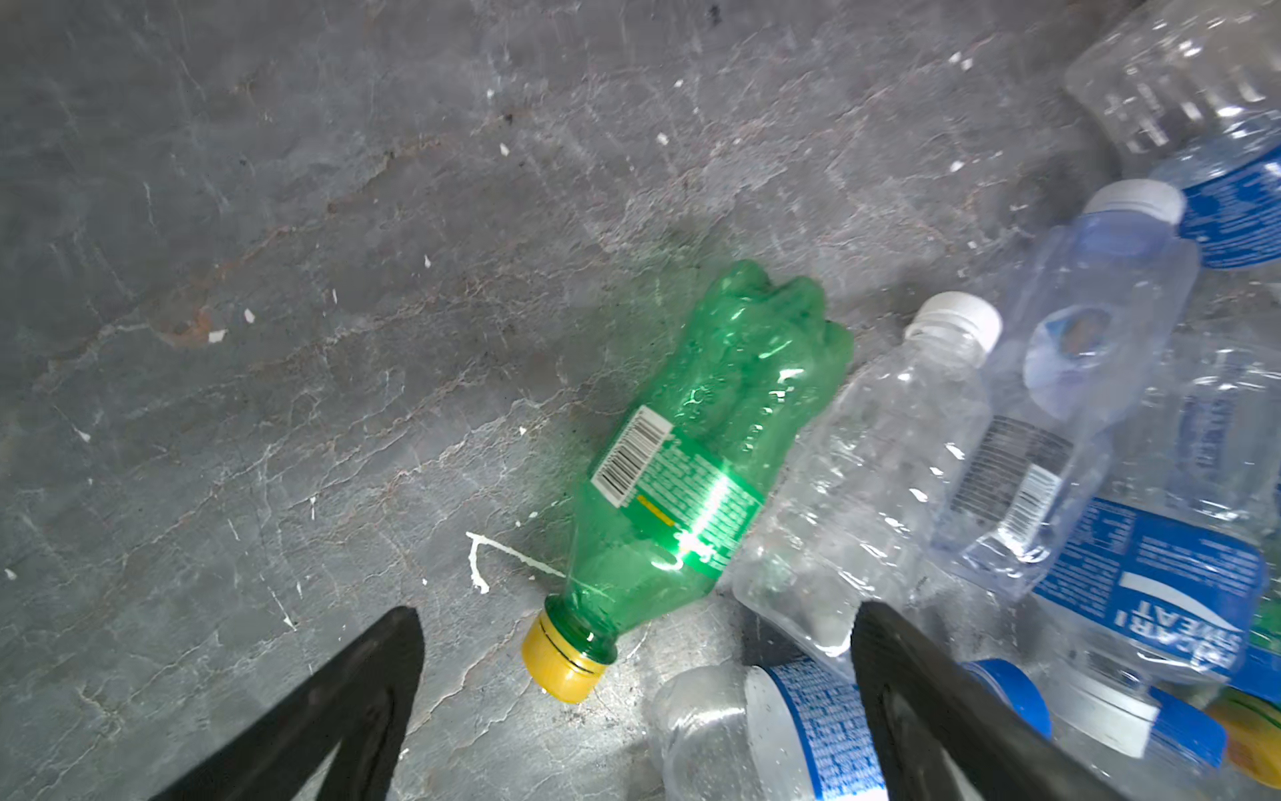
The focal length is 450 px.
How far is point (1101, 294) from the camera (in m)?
0.18
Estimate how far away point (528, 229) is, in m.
0.20
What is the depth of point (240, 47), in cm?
18.7
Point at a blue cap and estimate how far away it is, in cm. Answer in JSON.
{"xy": [998, 674], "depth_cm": 18.7}
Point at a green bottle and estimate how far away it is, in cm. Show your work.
Pixel: (673, 490)
Edges: (611, 443), (747, 528)
Span in pixels = sqrt((747 - 611)**2 + (528 - 443)**2) = 160 px
Actual span ~ 5.3 cm
Depth = focal length * actual span / span in pixels = 450 * 5.3 / 160 = 14.9 cm
